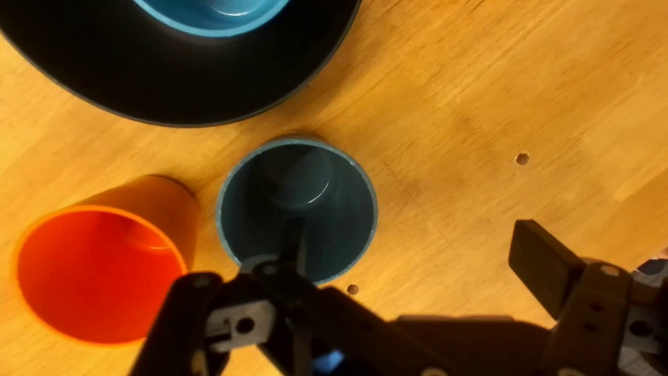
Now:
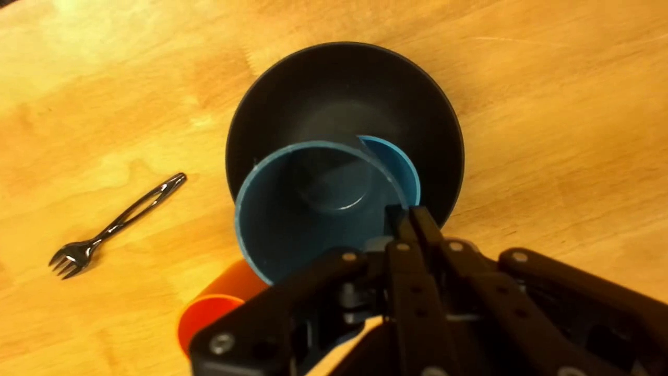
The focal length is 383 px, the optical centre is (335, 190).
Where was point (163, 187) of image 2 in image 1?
out of view
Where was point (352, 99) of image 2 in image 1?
out of view
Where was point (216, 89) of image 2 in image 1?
out of view
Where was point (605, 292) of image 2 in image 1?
on the gripper
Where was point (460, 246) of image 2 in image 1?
on the gripper
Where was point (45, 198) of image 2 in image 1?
out of view
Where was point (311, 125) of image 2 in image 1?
out of view
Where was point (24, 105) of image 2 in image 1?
out of view
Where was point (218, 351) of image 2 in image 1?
on the gripper
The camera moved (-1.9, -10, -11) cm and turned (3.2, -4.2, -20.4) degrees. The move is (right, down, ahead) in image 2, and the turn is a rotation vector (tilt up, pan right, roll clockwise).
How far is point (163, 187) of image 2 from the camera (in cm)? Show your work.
Same point in image 1: out of view, so can't triangulate
Depth by eye ≈ 35.2 cm
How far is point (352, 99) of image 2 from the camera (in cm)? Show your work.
Same point in image 1: out of view, so can't triangulate
Depth by eye ≈ 32.0 cm
